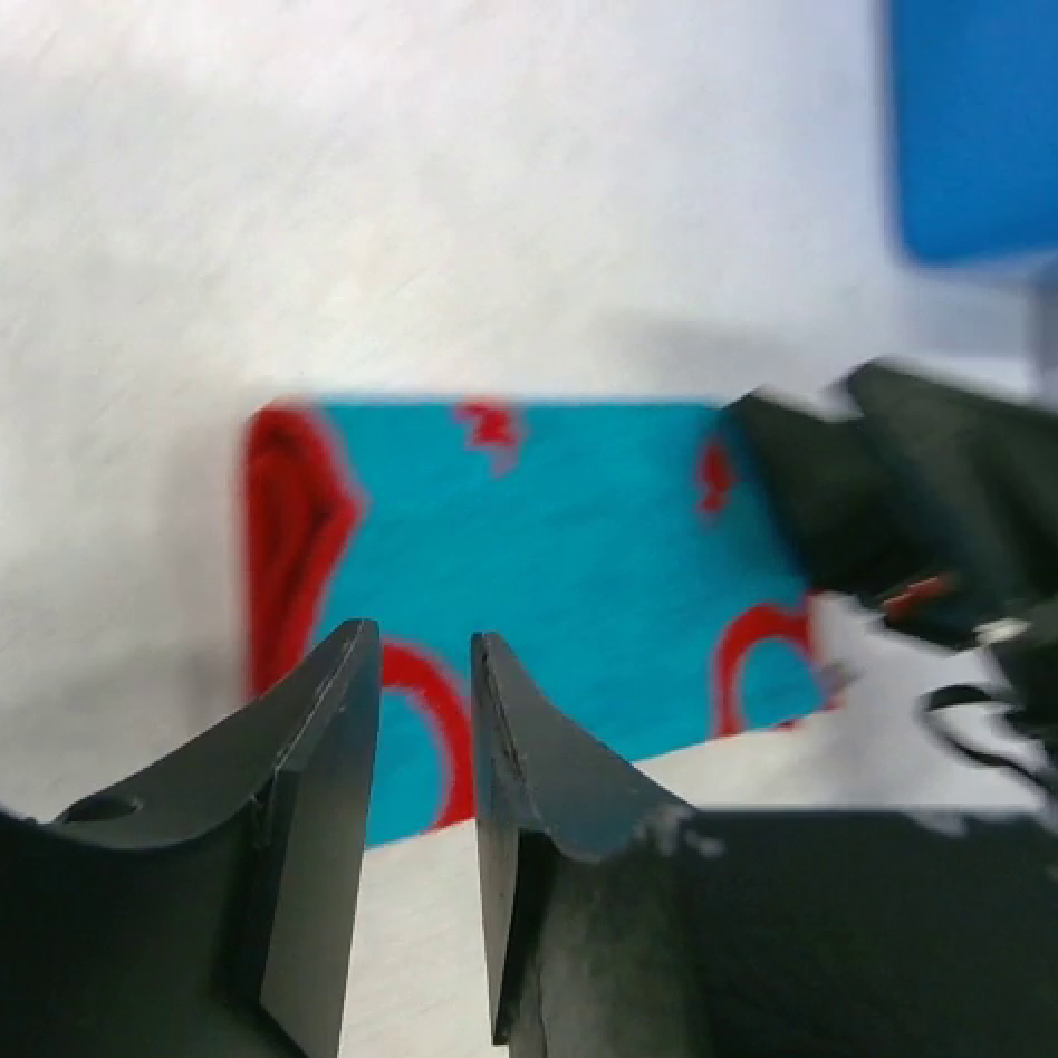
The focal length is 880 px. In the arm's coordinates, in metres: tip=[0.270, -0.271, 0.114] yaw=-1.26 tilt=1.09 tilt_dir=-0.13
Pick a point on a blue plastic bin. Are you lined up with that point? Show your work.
Blue plastic bin: at (1027, 101)
Going straight down, the gripper lands at: (181, 621)
Offset right in the picture ≈ 0.351 m
Offset up in the picture ≈ 0.229 m
Picture right, in the arm's axes = (cos(yaw), sin(yaw)) = (cos(-1.26), sin(-1.26)) = (0.306, -0.952)
Picture up, in the arm's axes = (-sin(yaw), cos(yaw)) = (0.952, 0.306)
Move = offset right × picture right + offset up × picture up = 0.351 × (0.306, -0.952) + 0.229 × (0.952, 0.306) = (0.325, -0.264) m
Goal = tip + move = (0.270, -0.271) + (0.325, -0.264) = (0.595, -0.535) m
Distance to move = √(0.325² + (-0.264)²) = 0.419 m
Lined up (within 0.02 m)? 0.419 ≥ 0.02, so no
